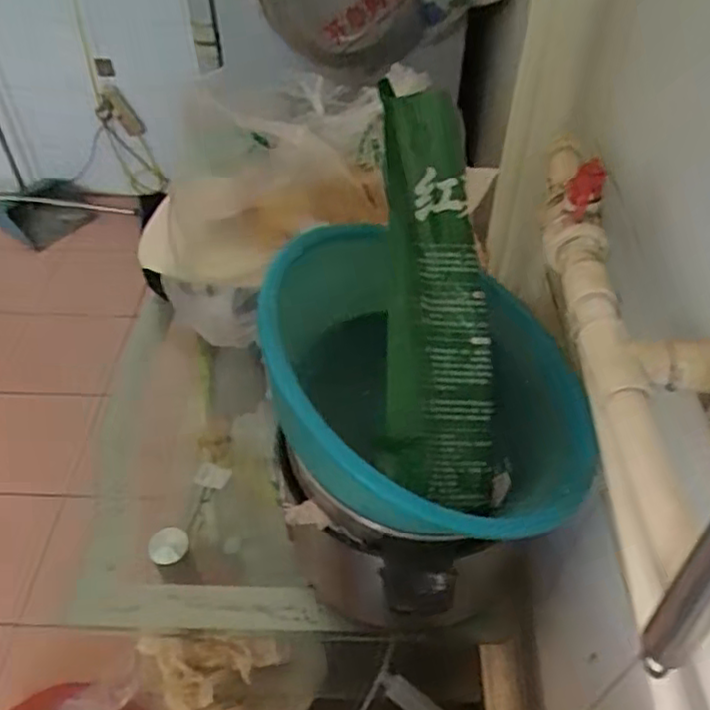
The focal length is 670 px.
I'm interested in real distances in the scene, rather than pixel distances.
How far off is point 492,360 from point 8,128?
218.6cm

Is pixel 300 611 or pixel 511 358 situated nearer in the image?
pixel 511 358

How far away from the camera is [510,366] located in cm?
61.8

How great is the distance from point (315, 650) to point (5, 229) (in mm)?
1806

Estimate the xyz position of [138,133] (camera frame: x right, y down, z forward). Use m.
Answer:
(-0.683, -0.698, 2.099)

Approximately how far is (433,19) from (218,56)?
0.540 metres

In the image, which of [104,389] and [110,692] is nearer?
[110,692]

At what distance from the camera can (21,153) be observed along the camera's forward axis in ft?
7.595

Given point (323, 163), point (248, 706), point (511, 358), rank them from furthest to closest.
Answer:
point (248, 706), point (323, 163), point (511, 358)

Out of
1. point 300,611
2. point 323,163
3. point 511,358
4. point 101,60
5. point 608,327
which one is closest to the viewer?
point 608,327

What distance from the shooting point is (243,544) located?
1.021 m

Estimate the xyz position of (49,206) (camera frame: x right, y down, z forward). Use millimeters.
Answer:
(-981, -475, 2139)

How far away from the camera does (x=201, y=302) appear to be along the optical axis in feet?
3.336

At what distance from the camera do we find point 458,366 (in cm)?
60.8

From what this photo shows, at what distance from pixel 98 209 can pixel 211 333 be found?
1372 millimetres

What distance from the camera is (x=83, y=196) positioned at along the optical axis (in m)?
2.159

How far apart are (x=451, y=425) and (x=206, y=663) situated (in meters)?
0.579

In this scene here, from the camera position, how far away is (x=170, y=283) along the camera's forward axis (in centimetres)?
105.5

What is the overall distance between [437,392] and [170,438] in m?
1.142

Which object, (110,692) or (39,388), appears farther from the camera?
(39,388)

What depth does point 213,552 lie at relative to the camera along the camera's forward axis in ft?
3.380

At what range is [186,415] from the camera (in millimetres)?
1587

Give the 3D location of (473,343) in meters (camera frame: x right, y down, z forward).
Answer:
(0.108, -0.011, 0.611)
